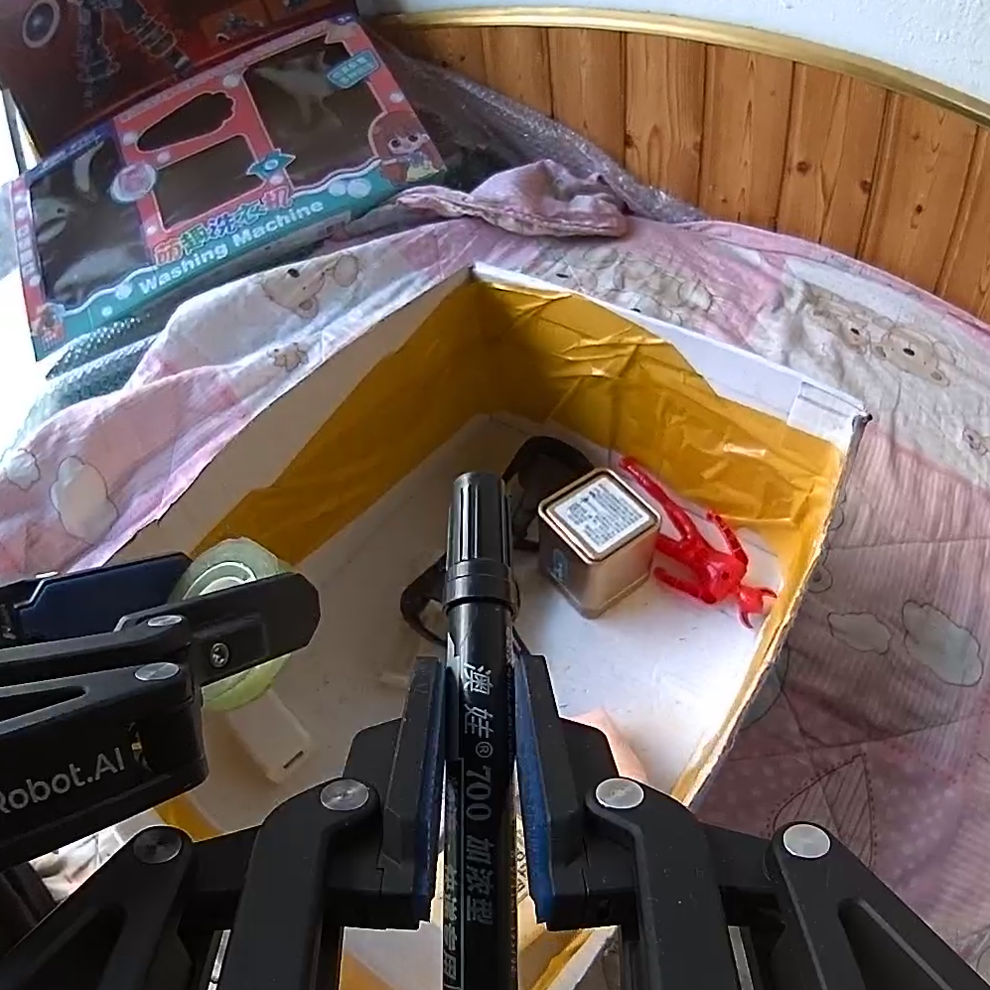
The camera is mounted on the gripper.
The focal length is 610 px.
Compare the depth of the small tin and the box at column 244, row 162; which is closer to the camera?
(1) the small tin (2) the box
1
Looking at the small tin, how wide is it?
(1) 0.140 m (2) 0.062 m (3) 0.042 m (4) 0.093 m
2
Taking depth into account, what's the distance between the small tin at column 598, row 525 and the box at column 244, row 162?
(1) 0.563 m (2) 0.974 m (3) 0.326 m
1
